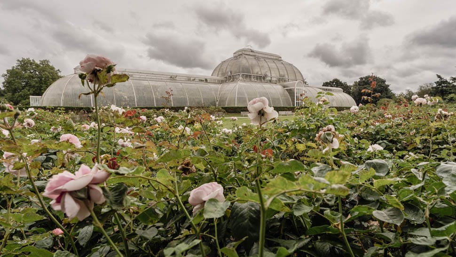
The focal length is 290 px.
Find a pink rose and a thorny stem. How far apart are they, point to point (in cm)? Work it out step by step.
Pink rose: at (76, 191), depth ≈ 42.6 cm
Thorny stem: at (46, 208), depth ≈ 45.5 cm
Gap across the image ≈ 7.1 cm
Depth gap = 45.5 − 42.6 = 2.9 cm
Straight-line distance = √(gap across the image² + depth gap²) = √(7.1² + 2.9²) = 7.7 cm
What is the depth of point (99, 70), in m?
0.464
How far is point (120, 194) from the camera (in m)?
0.438
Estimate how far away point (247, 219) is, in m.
0.445
